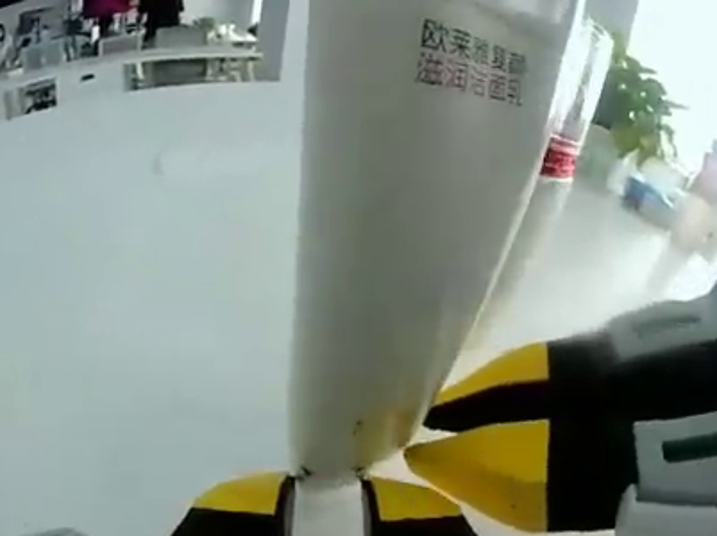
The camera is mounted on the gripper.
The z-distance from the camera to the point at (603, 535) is 11.6 cm.
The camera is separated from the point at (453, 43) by 4.2 cm.
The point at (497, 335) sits 21.9 cm from the camera.
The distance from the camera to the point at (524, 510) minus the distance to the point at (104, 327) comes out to -9.7 cm.
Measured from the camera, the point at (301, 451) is 10.0 cm away.
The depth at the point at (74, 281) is 18.6 cm.
